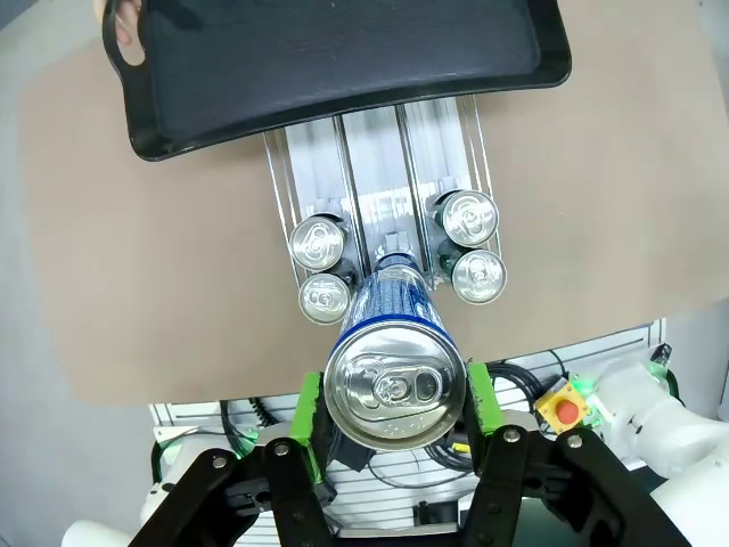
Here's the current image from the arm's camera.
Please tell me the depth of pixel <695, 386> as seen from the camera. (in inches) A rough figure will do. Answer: Depth: 55 in.
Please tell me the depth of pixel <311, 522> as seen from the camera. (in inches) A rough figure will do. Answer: Depth: 3 in.
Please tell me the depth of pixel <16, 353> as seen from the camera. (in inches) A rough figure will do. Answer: Depth: 63 in.
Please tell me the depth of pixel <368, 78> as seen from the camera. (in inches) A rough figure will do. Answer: Depth: 12 in.
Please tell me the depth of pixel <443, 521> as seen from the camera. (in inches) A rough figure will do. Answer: Depth: 29 in.
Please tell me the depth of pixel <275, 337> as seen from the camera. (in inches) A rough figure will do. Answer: Depth: 22 in.
